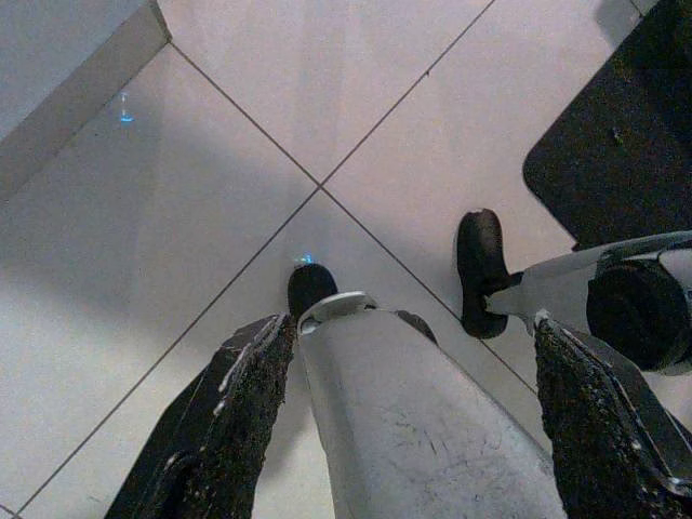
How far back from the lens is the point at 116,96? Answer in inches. It's 22.5 inches away.
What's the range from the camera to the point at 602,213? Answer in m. About 0.722 meters from the camera.
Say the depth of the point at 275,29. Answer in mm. The point at 275,29 sits about 606 millimeters away.
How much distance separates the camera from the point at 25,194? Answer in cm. Estimated at 55.6 centimeters.
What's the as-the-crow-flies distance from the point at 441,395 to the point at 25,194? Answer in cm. approx 61.6 centimeters
